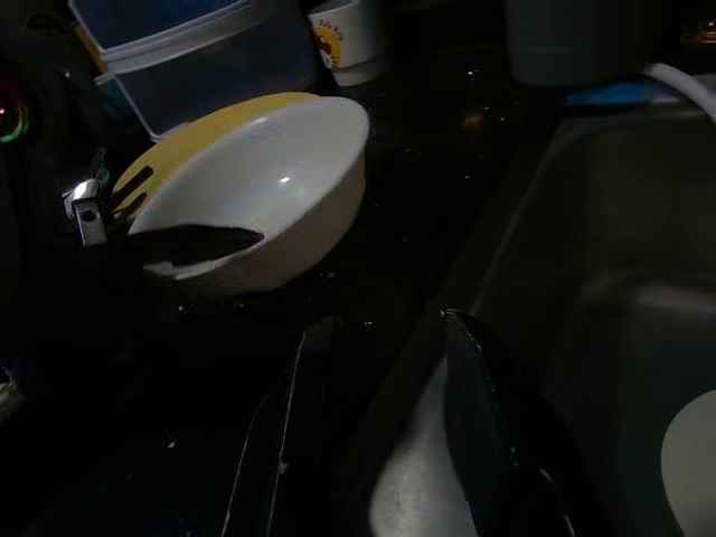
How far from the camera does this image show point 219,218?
0.29m

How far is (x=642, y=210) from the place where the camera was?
1.184 feet

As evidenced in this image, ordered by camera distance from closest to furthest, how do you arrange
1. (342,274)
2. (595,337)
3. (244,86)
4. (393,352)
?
1. (393,352)
2. (342,274)
3. (595,337)
4. (244,86)

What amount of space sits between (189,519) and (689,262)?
412mm

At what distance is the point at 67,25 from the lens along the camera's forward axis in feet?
2.06

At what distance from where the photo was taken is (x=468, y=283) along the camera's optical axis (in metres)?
0.25

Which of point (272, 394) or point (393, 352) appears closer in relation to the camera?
point (272, 394)

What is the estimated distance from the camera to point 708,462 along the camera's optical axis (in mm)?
298

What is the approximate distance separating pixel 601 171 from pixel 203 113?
1.367ft

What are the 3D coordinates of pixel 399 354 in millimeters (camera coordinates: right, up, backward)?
(18, -43, -199)

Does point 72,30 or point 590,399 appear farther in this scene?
point 72,30

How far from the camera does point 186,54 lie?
0.44 meters

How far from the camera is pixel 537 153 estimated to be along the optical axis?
327mm

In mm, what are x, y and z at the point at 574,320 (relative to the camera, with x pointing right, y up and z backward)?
(185, -54, -382)

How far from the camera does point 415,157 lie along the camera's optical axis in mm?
330

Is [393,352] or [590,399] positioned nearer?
[393,352]

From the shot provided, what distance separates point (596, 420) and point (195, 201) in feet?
1.08

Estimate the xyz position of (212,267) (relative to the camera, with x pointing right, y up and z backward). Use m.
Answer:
(-0.060, -0.004, -0.185)

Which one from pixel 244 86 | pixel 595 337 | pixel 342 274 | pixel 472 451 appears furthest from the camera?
pixel 244 86

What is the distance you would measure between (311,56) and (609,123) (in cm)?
33.7

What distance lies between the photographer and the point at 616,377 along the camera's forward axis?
35.6 centimetres

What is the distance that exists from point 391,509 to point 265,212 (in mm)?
186

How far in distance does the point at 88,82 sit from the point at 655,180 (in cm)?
58.3
